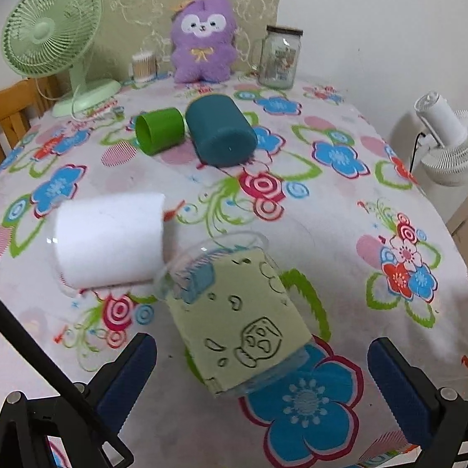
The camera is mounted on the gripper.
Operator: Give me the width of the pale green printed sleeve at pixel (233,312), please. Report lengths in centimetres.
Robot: 5.9 cm
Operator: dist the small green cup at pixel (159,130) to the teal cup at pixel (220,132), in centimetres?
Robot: 8.2 cm
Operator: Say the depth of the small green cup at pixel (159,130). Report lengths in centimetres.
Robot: 25.0 cm
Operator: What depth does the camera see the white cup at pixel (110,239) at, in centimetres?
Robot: 14.1 cm
